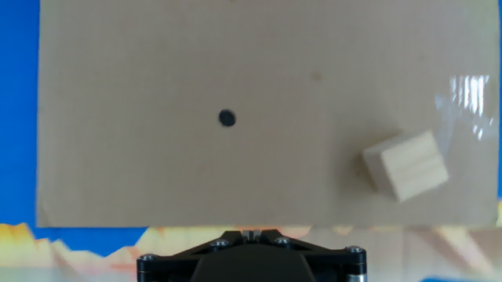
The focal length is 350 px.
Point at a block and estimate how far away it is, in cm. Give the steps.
Pixel: (403, 160)
Edge pixels: (373, 179), (438, 152)
Apparent size = √((438 − 373)² + (179 − 152)²) = 70 px
Physical size ≈ 7.9 cm
Distance = focal length × physical size / apparent size = 350 × 7.9 / 70 = 39.5 cm
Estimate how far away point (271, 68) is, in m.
0.446
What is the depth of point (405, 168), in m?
0.388
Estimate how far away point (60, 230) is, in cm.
43.6
